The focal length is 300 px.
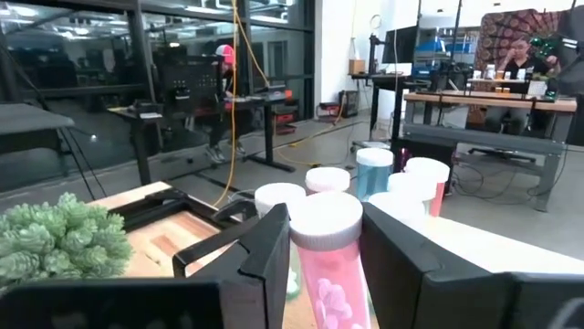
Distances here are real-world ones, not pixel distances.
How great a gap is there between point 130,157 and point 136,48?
124.7 cm

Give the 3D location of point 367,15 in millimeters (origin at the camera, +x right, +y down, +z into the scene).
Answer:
(1151, -2484, 4927)

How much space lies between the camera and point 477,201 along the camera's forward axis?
250.6 centimetres

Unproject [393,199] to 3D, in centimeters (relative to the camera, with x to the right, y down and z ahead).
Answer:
(4.3, 1.6, 13.2)

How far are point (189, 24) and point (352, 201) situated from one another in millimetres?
4200

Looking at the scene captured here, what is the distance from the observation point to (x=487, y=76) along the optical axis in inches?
103.80

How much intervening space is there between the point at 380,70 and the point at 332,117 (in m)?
2.067

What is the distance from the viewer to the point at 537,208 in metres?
2.360

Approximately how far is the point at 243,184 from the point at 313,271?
279.0cm

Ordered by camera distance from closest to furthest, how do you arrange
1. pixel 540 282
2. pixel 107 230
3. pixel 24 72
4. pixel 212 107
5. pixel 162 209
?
pixel 540 282 → pixel 107 230 → pixel 162 209 → pixel 212 107 → pixel 24 72

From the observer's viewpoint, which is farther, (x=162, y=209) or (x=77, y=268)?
(x=162, y=209)

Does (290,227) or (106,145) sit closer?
(290,227)

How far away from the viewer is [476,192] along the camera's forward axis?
2661 millimetres

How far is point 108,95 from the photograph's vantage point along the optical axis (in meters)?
3.221

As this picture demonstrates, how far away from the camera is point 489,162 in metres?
3.362

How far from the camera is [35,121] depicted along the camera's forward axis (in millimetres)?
721

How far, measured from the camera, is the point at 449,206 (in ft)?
7.904

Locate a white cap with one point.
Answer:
[325,219]
